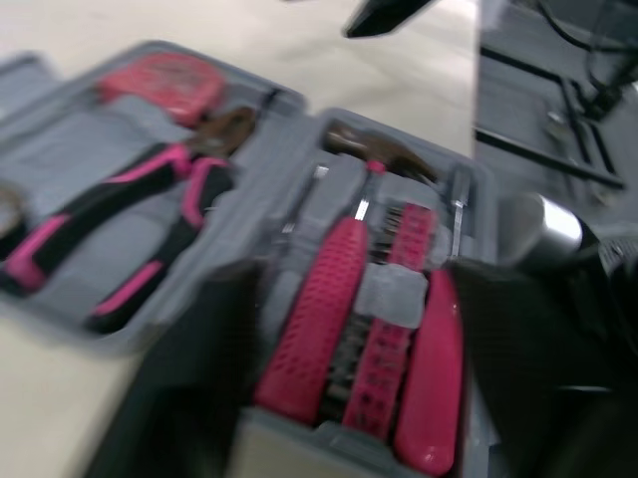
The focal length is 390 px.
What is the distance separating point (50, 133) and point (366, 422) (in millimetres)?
197

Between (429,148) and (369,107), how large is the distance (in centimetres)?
8.1

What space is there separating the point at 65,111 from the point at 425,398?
0.718 ft

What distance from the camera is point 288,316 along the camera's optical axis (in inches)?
6.26

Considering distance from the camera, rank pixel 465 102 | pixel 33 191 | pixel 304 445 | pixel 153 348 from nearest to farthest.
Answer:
pixel 153 348, pixel 304 445, pixel 33 191, pixel 465 102

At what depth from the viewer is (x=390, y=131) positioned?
0.813 ft

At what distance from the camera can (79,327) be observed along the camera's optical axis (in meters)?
0.13

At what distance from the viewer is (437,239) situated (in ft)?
0.65

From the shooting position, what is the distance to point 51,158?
0.18 m

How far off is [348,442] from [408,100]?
0.28 m

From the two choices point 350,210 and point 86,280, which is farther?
point 350,210

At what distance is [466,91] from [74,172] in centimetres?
33.3

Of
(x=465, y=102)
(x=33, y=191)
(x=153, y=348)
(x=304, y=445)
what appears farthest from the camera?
(x=465, y=102)

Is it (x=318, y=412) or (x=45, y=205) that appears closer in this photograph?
(x=318, y=412)

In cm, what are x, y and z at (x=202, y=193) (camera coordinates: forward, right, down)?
(18.1, -5.5, -1.9)

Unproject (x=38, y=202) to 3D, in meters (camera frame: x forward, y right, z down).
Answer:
(0.164, -0.119, -0.013)

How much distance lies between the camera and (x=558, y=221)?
334mm

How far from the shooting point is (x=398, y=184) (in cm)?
22.1

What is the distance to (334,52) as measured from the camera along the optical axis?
0.35m

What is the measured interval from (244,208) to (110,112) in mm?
97

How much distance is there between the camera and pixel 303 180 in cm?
20.4

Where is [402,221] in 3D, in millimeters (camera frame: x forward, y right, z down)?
(202, 41, -7)

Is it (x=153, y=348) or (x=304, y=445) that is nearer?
(x=153, y=348)
